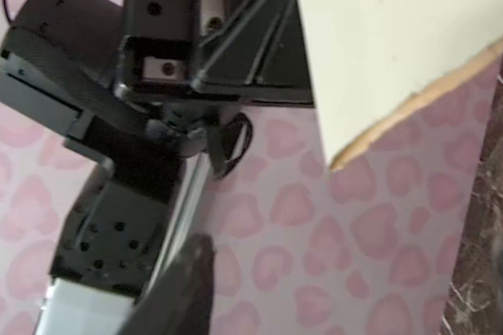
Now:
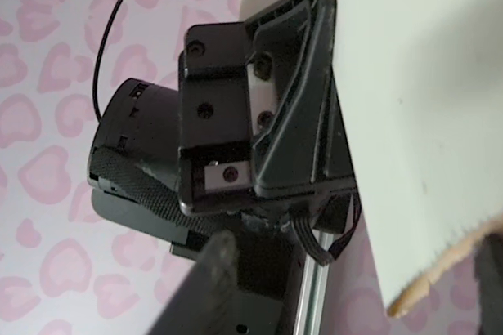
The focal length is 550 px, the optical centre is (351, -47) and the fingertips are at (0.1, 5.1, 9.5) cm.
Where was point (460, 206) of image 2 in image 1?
[426, 66]
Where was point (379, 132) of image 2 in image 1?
[349, 27]
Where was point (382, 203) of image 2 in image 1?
[333, 77]
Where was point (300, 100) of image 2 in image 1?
[259, 8]
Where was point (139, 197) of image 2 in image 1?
[54, 80]
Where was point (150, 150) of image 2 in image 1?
[69, 42]
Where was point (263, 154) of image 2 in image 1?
[210, 52]
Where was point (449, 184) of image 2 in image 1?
[418, 52]
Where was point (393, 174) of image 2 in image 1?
[359, 55]
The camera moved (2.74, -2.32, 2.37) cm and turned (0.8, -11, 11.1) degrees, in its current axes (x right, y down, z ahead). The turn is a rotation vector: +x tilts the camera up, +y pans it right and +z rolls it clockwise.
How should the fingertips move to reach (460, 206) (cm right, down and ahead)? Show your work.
In image 1: (426, 66)
Lens distortion: small
Without the rotation = (426, 66) rotated by (-0.8, 11, -11.1) degrees = (560, 52)
Disparity in y = 52 - 206 = -154 px
Pixels from centre = 52 - (-47) = 99 px
Depth = (focal length × move down - pixels from centre × move ahead) / disparity = (550 × (-2.32) - 99 × 2.37) / (-154) = (-1276 - 234.63) / (-154) = -1510.63 / (-154) = 9.8 cm
Right of the camera ≈ 2.0 cm
Down from the camera ≈ 4.2 cm
From the fingertips = (right, down, depth) - fingertips = (2.0, 4.2, 9.8) - (0.1, 5.1, 9.5) = (1.9, -0.9, 0.3) cm
Is that point where the fingertips would close? maybe
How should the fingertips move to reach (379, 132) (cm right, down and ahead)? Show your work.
In image 1: (349, 27)
Lens distortion: small
Without the rotation = (349, 27) rotated by (-0.8, 11, -11.1) degrees = (471, 25)
Disparity in y = 25 - 132 = -107 px
Pixels from centre = 25 - (-47) = 72 px
Depth = (focal length × move down - pixels from centre × move ahead) / disparity = (550 × (-2.32) - 72 × 2.37) / (-107) = (-1276 - 170.64) / (-107) = -1446.64 / (-107) = 13.5 cm
Right of the camera ≈ 0.7 cm
Down from the camera ≈ 4.1 cm
From the fingertips = (right, down, depth) - fingertips = (0.7, 4.1, 13.5) - (0.1, 5.1, 9.5) = (0.6, -1.0, 4.0) cm
Is that point where the fingertips would close? no
